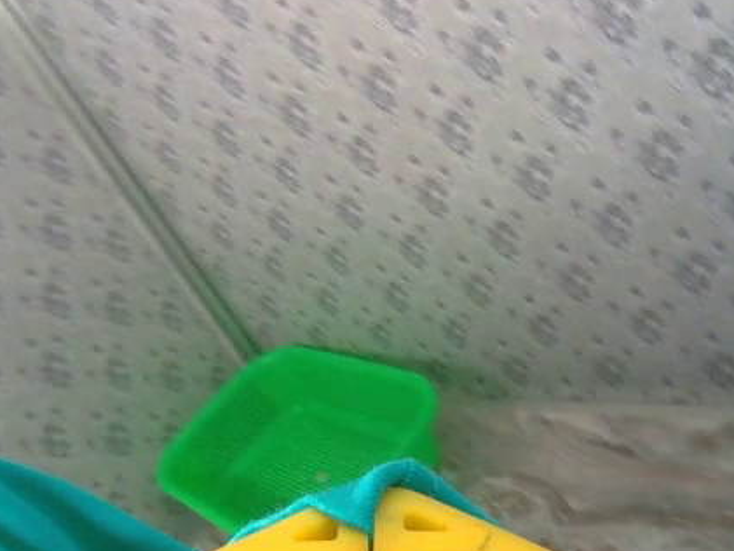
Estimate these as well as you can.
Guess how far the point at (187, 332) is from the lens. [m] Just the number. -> 1.002
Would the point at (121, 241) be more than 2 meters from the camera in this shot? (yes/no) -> no
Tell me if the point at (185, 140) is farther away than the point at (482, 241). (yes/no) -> yes
